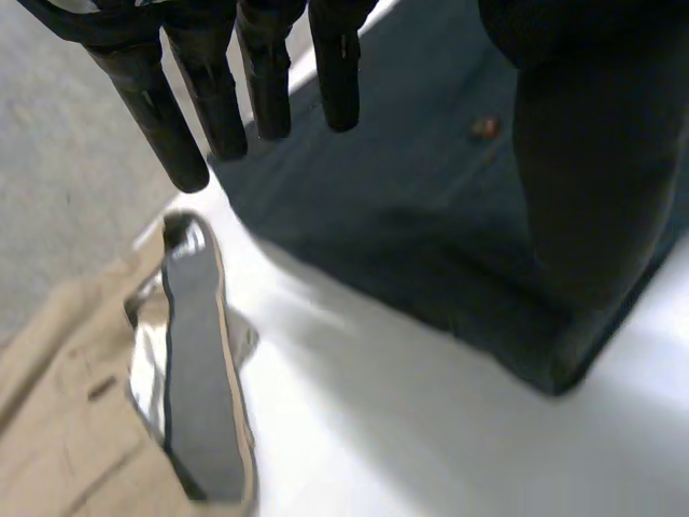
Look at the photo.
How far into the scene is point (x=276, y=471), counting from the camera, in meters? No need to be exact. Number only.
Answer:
0.17
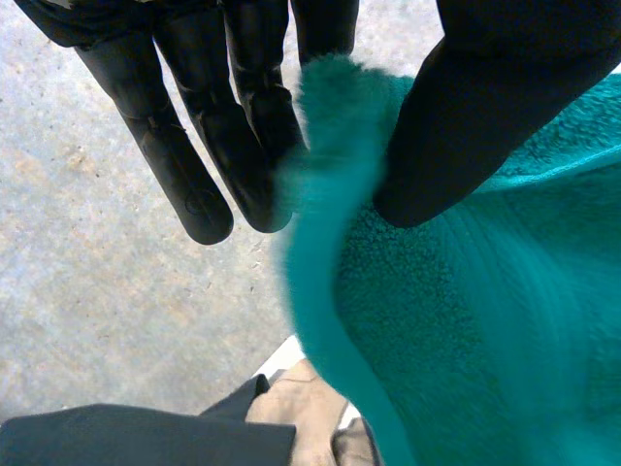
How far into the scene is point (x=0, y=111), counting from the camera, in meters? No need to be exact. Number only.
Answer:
0.50
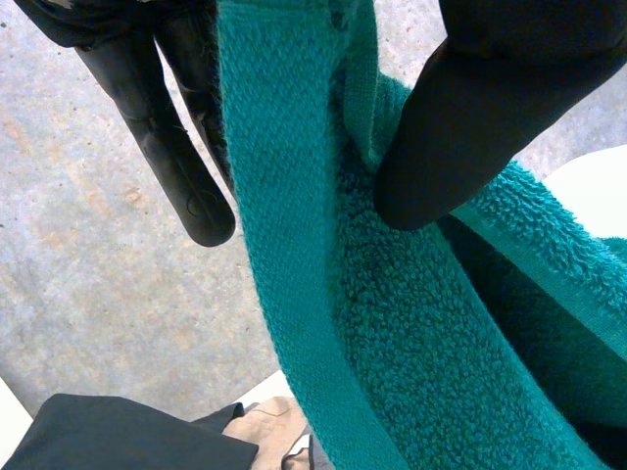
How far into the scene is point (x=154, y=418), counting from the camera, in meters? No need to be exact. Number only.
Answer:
0.41
